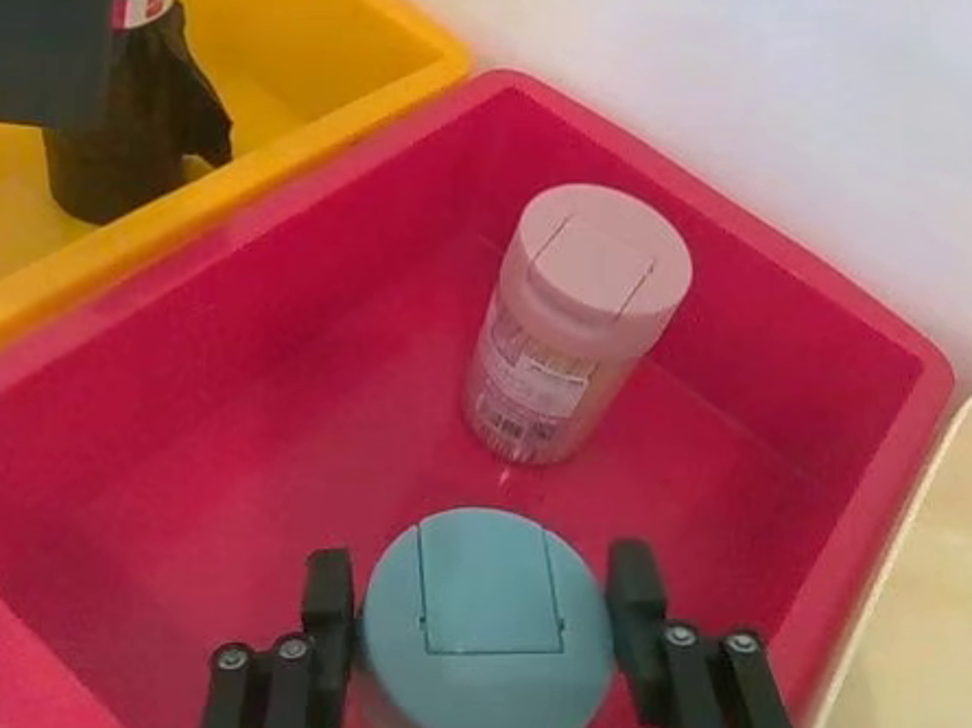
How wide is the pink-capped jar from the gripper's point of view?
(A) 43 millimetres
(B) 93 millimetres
A

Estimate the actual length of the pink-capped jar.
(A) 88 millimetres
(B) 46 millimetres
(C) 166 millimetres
A

